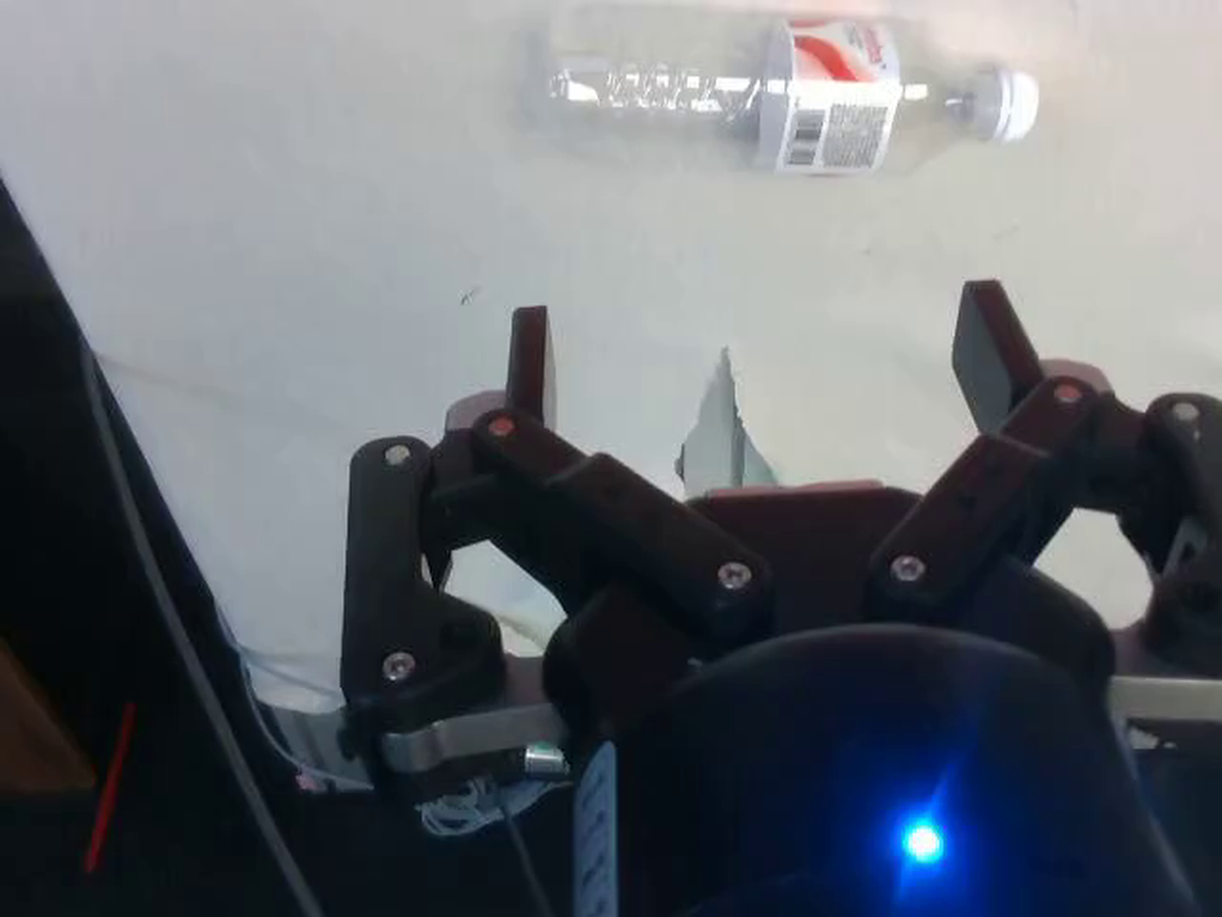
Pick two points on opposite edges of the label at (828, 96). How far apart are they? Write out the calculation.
True span: about 5.0 cm
Edge pixels: (786, 95), (898, 99)
Apparent span = sqrt((898 - 786)^2 + (99 - 95)^2) = 112 px
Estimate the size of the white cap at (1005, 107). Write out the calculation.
True span: about 3.2 cm
Edge pixels: (1005, 69), (1005, 142)
Apparent span = 142 - 69 = 73 px
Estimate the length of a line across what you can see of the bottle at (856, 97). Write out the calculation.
True span: about 22.9 cm
Edge pixels: (546, 78), (1036, 109)
Apparent span = sqrt((1036 - 546)^2 + (109 - 78)^2) = 491 px
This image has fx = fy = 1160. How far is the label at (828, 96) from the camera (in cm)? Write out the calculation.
Distance = focal length * true span / apparent span = 1160 * 5.0 / 112 = 51.8 cm
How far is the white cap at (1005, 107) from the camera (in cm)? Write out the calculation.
Distance = focal length * true span / apparent span = 1160 * 3.2 / 73 = 50.8 cm
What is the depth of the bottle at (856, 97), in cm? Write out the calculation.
Distance = focal length * true span / apparent span = 1160 * 22.9 / 491 = 54.1 cm
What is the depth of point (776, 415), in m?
0.735
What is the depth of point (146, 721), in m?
1.165
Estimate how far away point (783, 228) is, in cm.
63.4
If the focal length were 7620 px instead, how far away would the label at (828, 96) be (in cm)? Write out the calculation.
Distance = focal length * true span / apparent span = 7620 * 5.0 / 112 = 340.2 cm
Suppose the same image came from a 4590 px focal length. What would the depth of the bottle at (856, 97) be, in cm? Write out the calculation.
Distance = focal length * true span / apparent span = 4590 * 22.9 / 491 = 214.1 cm
